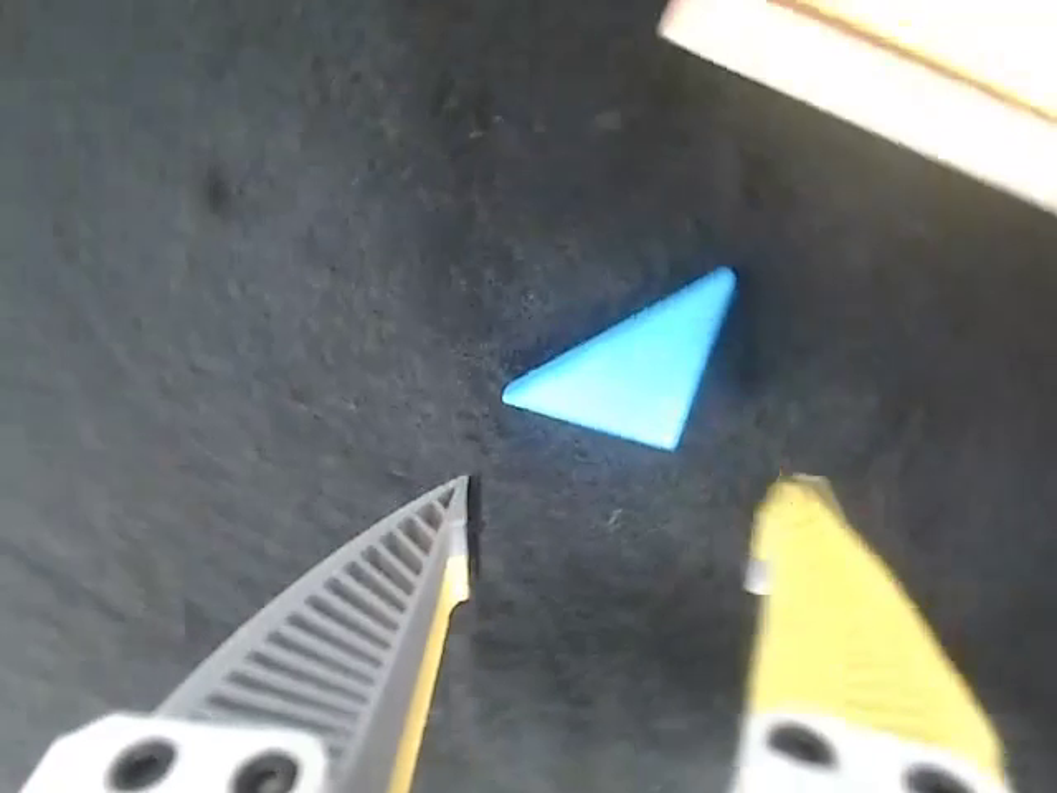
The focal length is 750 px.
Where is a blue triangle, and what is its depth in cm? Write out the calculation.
Pixel: (635, 367)
Edge pixels: (613, 326), (678, 445)
Size in the image = √((678 - 613)² + (445 - 326)²) = 136 px
True size ≈ 2.6 cm
Depth = focal length × true size / size in the image = 750 × 2.6 / 136 = 14.3 cm
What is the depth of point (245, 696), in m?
0.08
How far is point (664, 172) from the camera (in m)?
0.13
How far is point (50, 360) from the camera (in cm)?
17.6
